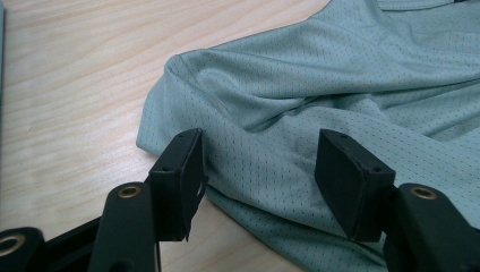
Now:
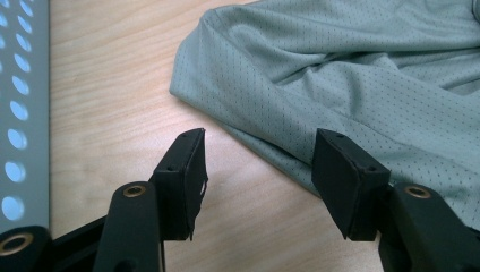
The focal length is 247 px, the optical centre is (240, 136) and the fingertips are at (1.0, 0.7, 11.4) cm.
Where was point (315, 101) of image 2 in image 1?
[293, 151]
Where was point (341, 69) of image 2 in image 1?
[321, 116]
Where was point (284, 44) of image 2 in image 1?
[258, 89]
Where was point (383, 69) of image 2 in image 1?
[366, 117]
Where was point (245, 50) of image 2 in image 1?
[214, 96]
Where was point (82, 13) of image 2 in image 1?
[41, 47]
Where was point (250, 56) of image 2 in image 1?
[220, 102]
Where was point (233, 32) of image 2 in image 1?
[202, 77]
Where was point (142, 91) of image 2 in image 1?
[105, 141]
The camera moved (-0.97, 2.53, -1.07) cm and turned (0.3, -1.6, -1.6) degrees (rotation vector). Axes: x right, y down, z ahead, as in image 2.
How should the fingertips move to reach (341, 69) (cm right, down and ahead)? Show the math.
In image 1: (321, 116)
Lens distortion: small
Without the rotation = (321, 116) rotated by (-0.3, 1.6, 1.6) degrees = (329, 120)
Shift in y = 120 − 69 = 51 px
Pixels from centre = 120 − 136 = -16 px
Depth = (focal length × move down − pixels from centre × move ahead) / shift = (247 × 2.53 − (-16) × (-1.07)) / 51 = (624.91 − 17.12) / 51 = 607.79 / 51 = 11.9 cm
Right of the camera = (x − centre x) × depth / focal length = (341 − 240) × 11.9 / 247 = 4.9 cm
Down from the camera = (y − centre y) × depth / focal length = (69 − 136) × 11.9 / 247 = -3.2 cm
Offset = (right, down, depth) − fingertips = (4.9, -3.2, 11.9) − (1.0, 0.7, 11.4) = (3.9, -3.9, 0.5) cm
Is that point where the fingertips would close? no
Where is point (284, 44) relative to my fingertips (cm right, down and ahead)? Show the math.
In image 1: (258, 89)
Lens distortion: small
Without the rotation = (258, 89) rotated by (-0.3, 1.6, 1.6) degrees = (266, 91)
Shift in y = 91 − 44 = 47 px
Pixels from centre = 91 − 136 = -45 px
Depth = (focal length × move down − pixels from centre × move ahead) / shift = (247 × 2.53 − (-45) × (-1.07)) / 47 = (624.91 − 48.15) / 47 = 576.76 / 47 = 12.3 cm
Right of the camera = (x − centre x) × depth / focal length = (284 − 240) × 12.3 / 247 = 2.2 cm
Down from the camera = (y − centre y) × depth / focal length = (44 − 136) × 12.3 / 247 = -4.6 cm
Offset = (right, down, depth) − fingertips = (2.2, -4.6, 12.3) − (1.0, 0.7, 11.4) = (1.2, -5.3, 0.9) cm
Is that point where the fingertips would close? no
